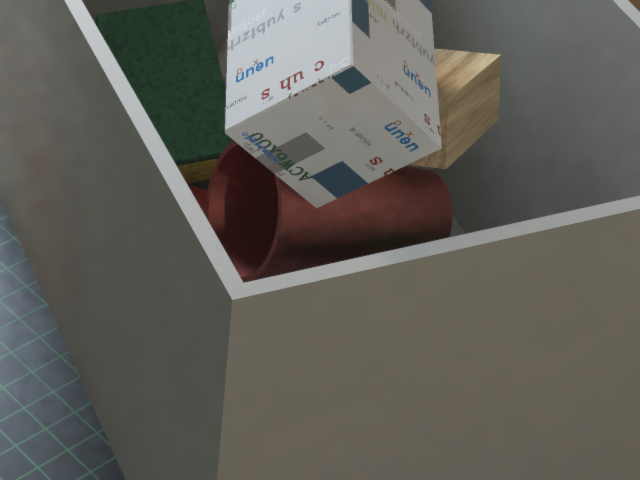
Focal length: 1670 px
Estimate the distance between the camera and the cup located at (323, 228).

30.5 inches

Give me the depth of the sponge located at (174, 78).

36.0 inches

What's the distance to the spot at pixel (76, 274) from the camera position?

33.3 inches

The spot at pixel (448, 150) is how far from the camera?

31.8 inches

